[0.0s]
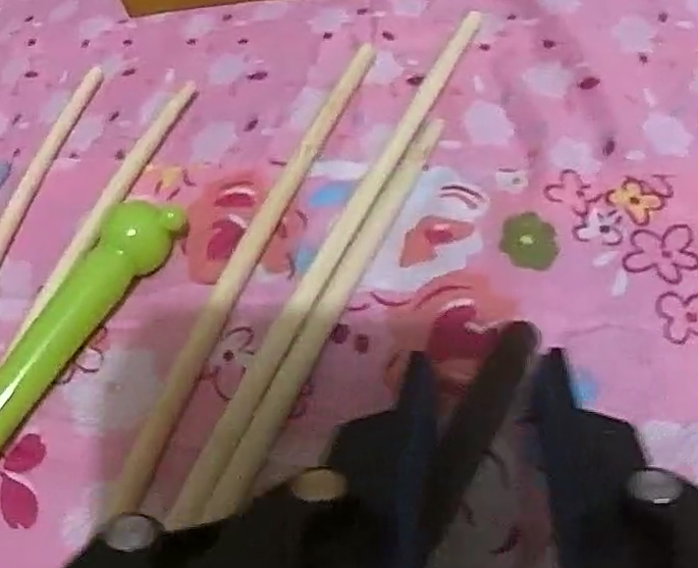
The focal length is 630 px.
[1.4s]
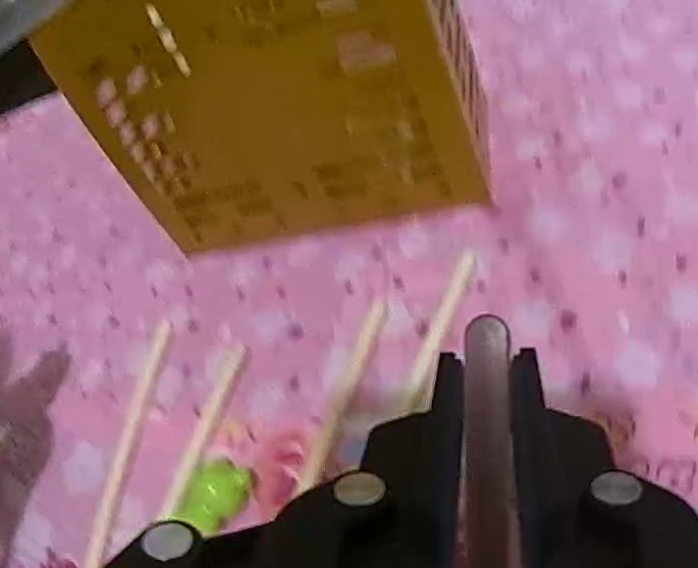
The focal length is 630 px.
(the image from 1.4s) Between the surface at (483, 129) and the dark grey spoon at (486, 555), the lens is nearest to the dark grey spoon at (486, 555).
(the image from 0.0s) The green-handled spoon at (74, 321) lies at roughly 14 cm from the camera.
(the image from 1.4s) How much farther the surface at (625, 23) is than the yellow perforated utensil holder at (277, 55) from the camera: 8 cm.
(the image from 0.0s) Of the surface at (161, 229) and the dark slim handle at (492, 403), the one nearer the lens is the dark slim handle at (492, 403).
